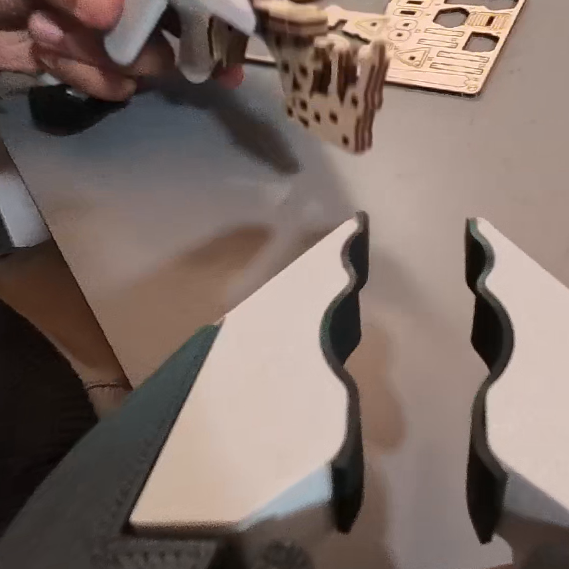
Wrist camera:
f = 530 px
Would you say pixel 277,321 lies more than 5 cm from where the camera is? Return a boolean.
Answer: True
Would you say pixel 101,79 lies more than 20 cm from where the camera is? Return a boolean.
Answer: True
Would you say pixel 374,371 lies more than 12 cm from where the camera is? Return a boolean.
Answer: True
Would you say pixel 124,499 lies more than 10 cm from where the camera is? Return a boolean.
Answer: False
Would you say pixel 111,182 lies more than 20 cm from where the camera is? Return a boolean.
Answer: True
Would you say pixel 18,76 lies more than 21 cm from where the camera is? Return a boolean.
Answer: True
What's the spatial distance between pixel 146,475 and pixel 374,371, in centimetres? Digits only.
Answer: 12
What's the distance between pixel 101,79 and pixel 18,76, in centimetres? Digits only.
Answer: 13
